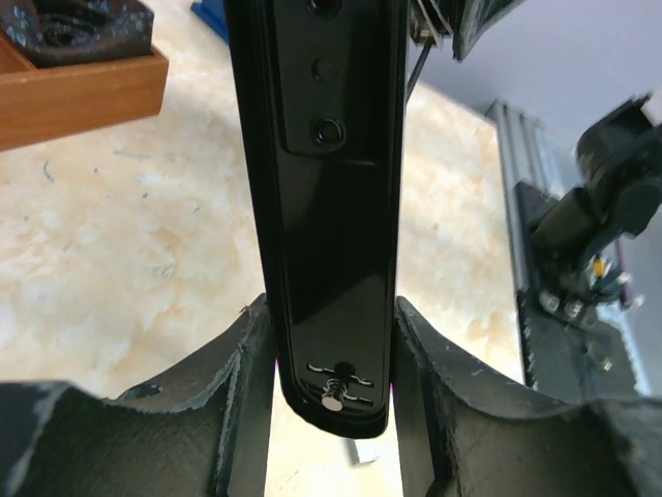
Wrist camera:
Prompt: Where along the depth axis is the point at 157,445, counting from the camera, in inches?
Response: 1.9 inches.

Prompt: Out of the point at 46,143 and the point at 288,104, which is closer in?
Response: The point at 288,104.

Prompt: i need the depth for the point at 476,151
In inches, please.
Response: 21.6 inches.

